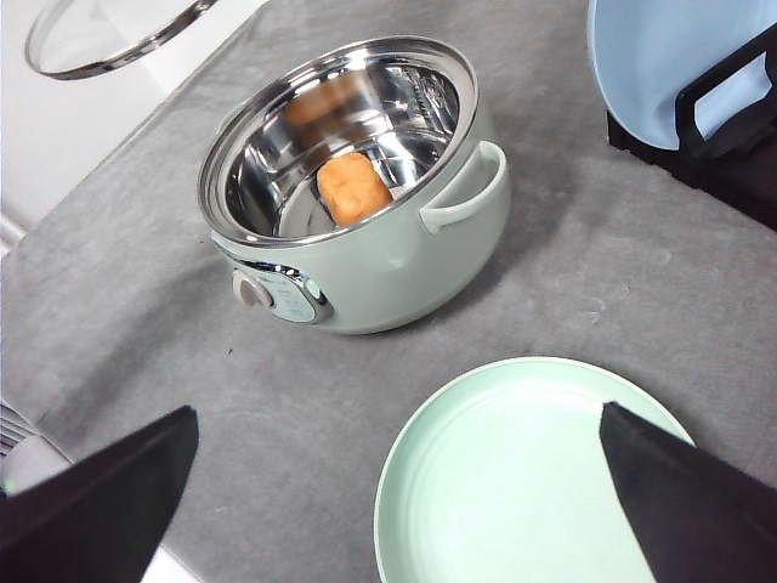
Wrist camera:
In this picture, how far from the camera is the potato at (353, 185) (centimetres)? About 44.4 cm
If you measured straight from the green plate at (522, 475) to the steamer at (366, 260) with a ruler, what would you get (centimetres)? About 17.5 cm
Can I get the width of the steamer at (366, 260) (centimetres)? About 22.0 cm
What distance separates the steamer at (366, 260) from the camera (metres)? About 0.377 m
